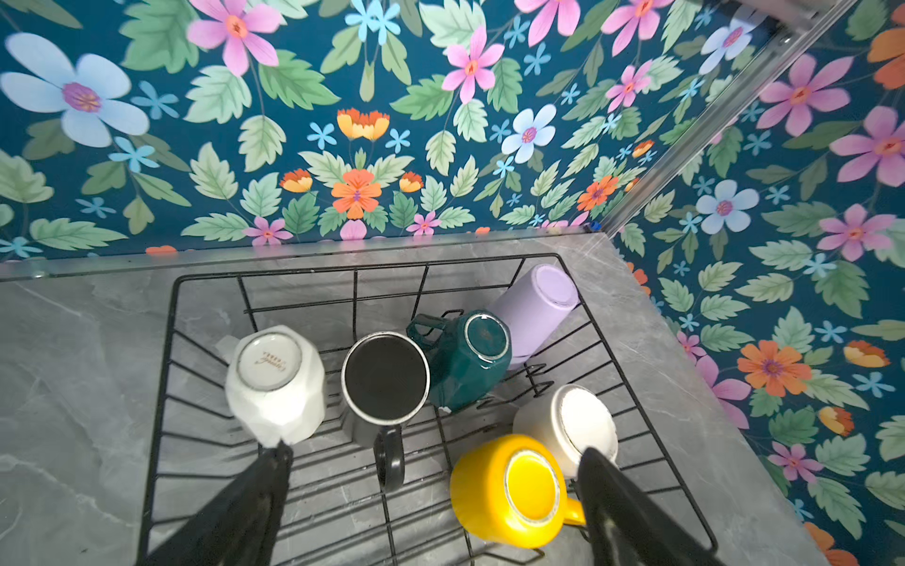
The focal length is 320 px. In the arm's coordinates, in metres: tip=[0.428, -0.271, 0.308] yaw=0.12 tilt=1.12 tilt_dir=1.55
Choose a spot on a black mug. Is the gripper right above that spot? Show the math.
Black mug: pixel (384, 380)
Spot straight below the gripper: (350, 517)
Gap right in the image ≈ 0.007 m
Gap up in the image ≈ 0.089 m
Image right, in the arm's axes = (cos(yaw), sin(yaw)) = (cos(0.12), sin(0.12)) = (0.993, 0.120)
Image up, in the arm's axes = (-sin(yaw), cos(yaw)) = (-0.120, 0.993)
Move = gap right × image right + gap up × image up = 0.007 × (0.993, 0.120) + 0.089 × (-0.120, 0.993) = (-0.004, 0.089) m
Goal = tip + move = (0.428, -0.271) + (-0.004, 0.089) = (0.424, -0.182) m
Length of the move = √((-0.004)² + 0.089²) = 0.089 m
Lined up (within 0.02 m)? 0.089 ≥ 0.02, so no
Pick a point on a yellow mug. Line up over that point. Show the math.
Yellow mug: pixel (509, 489)
Spot straight below the gripper: (350, 517)
Gap right in the image ≈ 0.115 m
Gap up in the image ≈ 0.012 m
Image right, in the arm's axes = (cos(yaw), sin(yaw)) = (cos(0.12), sin(0.12)) = (0.993, 0.120)
Image up, in the arm's axes = (-sin(yaw), cos(yaw)) = (-0.120, 0.993)
Move = gap right × image right + gap up × image up = 0.115 × (0.993, 0.120) + 0.012 × (-0.120, 0.993) = (0.113, 0.026) m
Goal = tip + move = (0.428, -0.271) + (0.113, 0.026) = (0.541, -0.245) m
Length of the move = √(0.113² + 0.026²) = 0.116 m
Lined up before moving (within 0.02 m)? 0.116 ≥ 0.02, so no
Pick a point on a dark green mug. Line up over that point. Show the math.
Dark green mug: pixel (465, 360)
Spot straight below the gripper: (350, 517)
Gap right in the image ≈ 0.080 m
Gap up in the image ≈ 0.110 m
Image right, in the arm's axes = (cos(yaw), sin(yaw)) = (cos(0.12), sin(0.12)) = (0.993, 0.120)
Image up, in the arm's axes = (-sin(yaw), cos(yaw)) = (-0.120, 0.993)
Move = gap right × image right + gap up × image up = 0.080 × (0.993, 0.120) + 0.110 × (-0.120, 0.993) = (0.066, 0.119) m
Goal = tip + move = (0.428, -0.271) + (0.066, 0.119) = (0.494, -0.152) m
Length of the move = √(0.066² + 0.119²) = 0.136 m
Lined up before moving (within 0.02 m)? 0.136 ≥ 0.02, so no
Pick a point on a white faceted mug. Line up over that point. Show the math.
White faceted mug: pixel (274, 387)
Spot straight below the gripper: (350, 517)
Gap right in the image ≈ -0.078 m
Gap up in the image ≈ 0.072 m
Image right, in the arm's axes = (cos(yaw), sin(yaw)) = (cos(0.12), sin(0.12)) = (0.993, 0.120)
Image up, in the arm's axes = (-sin(yaw), cos(yaw)) = (-0.120, 0.993)
Move = gap right × image right + gap up × image up = -0.078 × (0.993, 0.120) + 0.072 × (-0.120, 0.993) = (-0.086, 0.062) m
Goal = tip + move = (0.428, -0.271) + (-0.086, 0.062) = (0.342, -0.209) m
Length of the move = √((-0.086)² + 0.062²) = 0.106 m
Lined up before moving (within 0.02 m)? 0.106 ≥ 0.02, so no
